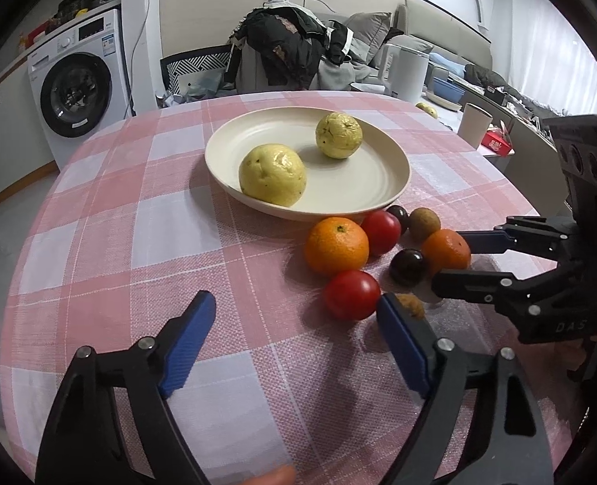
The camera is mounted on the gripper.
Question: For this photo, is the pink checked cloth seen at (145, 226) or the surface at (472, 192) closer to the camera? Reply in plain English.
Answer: The pink checked cloth seen at (145, 226).

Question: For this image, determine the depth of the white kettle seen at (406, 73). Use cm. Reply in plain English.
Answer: Estimated at 61.6 cm.

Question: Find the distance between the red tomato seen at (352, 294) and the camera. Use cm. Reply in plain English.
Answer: About 11.5 cm from the camera.

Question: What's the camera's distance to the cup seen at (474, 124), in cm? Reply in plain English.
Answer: It's 43.7 cm away.

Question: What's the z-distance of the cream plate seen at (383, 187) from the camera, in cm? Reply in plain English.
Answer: It's 20.7 cm away.

